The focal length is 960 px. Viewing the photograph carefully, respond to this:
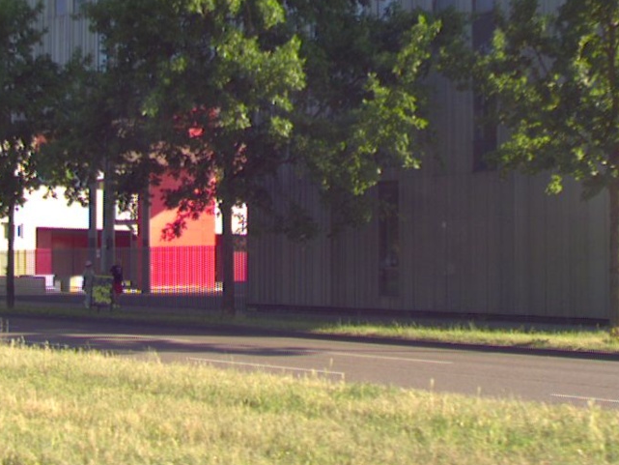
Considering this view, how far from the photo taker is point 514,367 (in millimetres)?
15709

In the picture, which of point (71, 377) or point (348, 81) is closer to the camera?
point (71, 377)

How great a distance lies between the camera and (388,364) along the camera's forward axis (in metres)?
15.7

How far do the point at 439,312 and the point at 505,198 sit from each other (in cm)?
377

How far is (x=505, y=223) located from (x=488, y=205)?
0.73 meters

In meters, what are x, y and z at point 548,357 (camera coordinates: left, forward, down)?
(-4.29, 18.00, 2.19)

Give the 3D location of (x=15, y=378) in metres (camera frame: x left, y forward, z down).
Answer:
(3.14, 10.03, 1.52)

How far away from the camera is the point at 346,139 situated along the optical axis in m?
21.9

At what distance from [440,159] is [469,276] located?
4629mm

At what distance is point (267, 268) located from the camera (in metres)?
32.8

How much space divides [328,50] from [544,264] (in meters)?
8.36

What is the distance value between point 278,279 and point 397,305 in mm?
4709

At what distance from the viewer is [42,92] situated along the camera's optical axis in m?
31.7

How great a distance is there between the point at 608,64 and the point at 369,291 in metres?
12.9

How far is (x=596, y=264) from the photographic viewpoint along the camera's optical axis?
1025 inches

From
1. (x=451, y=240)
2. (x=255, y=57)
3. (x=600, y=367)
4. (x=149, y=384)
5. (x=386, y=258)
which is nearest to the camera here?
(x=149, y=384)

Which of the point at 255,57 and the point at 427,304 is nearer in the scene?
the point at 255,57

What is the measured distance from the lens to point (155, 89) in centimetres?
2563

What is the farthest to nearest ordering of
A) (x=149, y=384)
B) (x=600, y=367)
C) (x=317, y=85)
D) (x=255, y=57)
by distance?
(x=317, y=85) → (x=255, y=57) → (x=600, y=367) → (x=149, y=384)

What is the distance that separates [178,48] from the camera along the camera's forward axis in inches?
855

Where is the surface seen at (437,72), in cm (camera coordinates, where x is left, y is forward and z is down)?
(-307, 2386, -378)

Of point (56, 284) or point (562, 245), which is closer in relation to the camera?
point (562, 245)

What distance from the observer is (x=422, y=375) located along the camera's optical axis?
1388 cm
